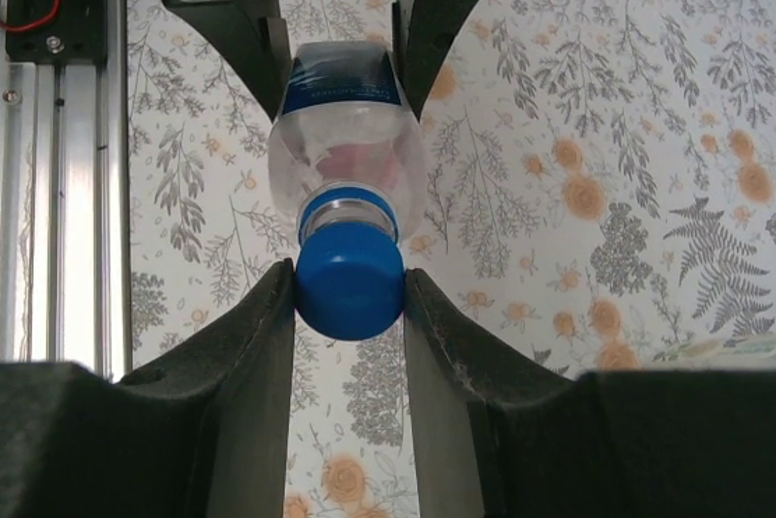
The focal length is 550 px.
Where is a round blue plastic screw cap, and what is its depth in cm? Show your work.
Pixel: (351, 270)
Opposite edges: (296, 281), (404, 281)
Apparent size = 404 − 296 = 108 px
True size ≈ 2.7 cm
Depth = focal length × true size / apparent size = 550 × 2.7 / 108 = 13.8 cm
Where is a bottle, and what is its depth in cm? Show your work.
Pixel: (348, 169)
Opposite edges: (272, 191), (424, 191)
Apparent size = 424 − 272 = 152 px
True size ≈ 5.2 cm
Depth = focal length × true size / apparent size = 550 × 5.2 / 152 = 18.8 cm
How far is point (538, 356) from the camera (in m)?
0.435
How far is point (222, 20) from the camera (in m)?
0.172
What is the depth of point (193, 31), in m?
0.459
